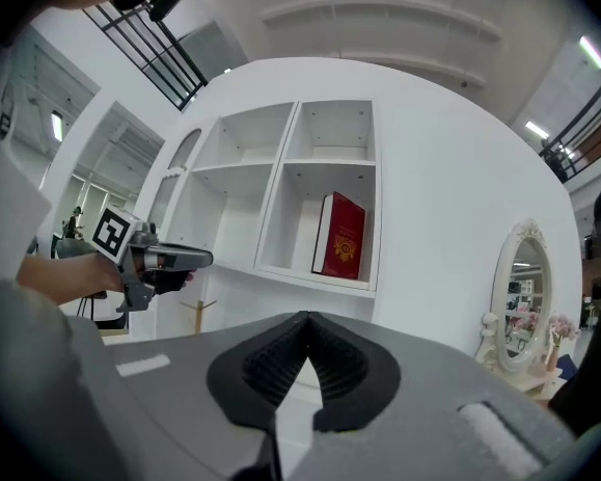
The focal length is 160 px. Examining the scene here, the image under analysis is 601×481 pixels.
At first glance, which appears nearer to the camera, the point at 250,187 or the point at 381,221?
the point at 381,221

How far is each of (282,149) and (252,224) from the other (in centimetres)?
35.2

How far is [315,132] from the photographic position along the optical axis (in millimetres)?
597

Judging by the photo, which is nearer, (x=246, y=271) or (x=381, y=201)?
(x=381, y=201)

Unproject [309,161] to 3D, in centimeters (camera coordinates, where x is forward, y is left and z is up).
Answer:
(40.1, -2.4, 21.6)

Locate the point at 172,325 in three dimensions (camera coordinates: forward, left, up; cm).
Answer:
(50.1, 52.4, -34.7)

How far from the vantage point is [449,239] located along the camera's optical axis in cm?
45.5

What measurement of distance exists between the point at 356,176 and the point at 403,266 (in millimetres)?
350

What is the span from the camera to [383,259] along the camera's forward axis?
30.3cm

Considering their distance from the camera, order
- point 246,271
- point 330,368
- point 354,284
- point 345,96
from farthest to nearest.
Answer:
point 345,96, point 246,271, point 354,284, point 330,368

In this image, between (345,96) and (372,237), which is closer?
(372,237)

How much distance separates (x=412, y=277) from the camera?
46.9 centimetres

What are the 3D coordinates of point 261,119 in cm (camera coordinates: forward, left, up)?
(58.7, 18.1, 53.3)

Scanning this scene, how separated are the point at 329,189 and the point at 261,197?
12.87 inches

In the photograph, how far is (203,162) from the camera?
57.8 cm

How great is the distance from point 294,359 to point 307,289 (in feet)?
1.56

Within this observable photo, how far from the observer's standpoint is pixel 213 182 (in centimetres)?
61.0

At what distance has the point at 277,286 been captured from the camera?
58.2 cm

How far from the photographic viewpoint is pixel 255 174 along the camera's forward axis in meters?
0.50

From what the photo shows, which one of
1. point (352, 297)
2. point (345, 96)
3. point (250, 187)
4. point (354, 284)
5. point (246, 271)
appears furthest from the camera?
point (345, 96)

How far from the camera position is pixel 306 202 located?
624 millimetres

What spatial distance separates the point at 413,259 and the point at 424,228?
129 mm

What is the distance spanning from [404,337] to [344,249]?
34.8 cm
